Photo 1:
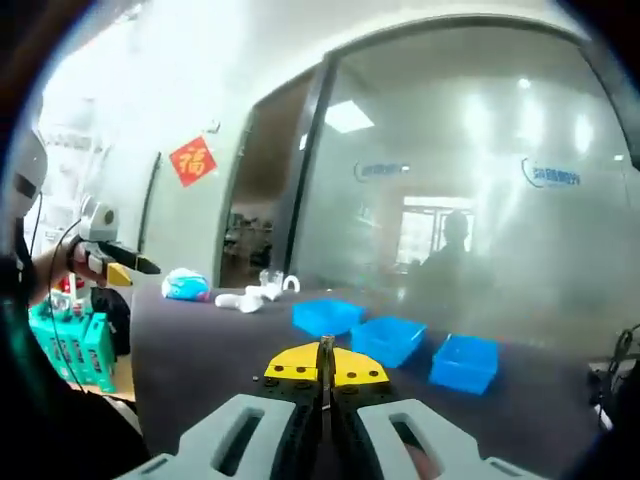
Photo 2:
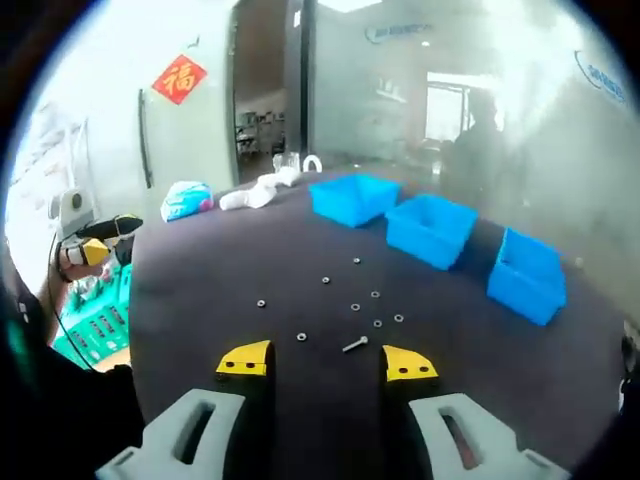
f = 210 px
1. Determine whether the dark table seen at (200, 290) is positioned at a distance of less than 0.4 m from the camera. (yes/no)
Yes
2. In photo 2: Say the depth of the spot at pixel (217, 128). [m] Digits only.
1.255
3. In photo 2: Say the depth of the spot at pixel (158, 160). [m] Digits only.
1.064
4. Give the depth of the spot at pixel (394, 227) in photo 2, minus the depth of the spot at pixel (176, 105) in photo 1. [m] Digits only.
-0.818
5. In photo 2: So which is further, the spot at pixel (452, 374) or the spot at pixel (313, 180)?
spot at pixel (313, 180)
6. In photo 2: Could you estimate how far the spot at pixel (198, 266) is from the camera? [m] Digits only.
0.268
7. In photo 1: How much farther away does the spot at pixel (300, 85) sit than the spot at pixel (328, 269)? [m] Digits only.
0.374
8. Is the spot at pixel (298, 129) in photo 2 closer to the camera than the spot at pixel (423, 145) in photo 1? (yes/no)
No
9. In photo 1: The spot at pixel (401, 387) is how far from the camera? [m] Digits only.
0.266
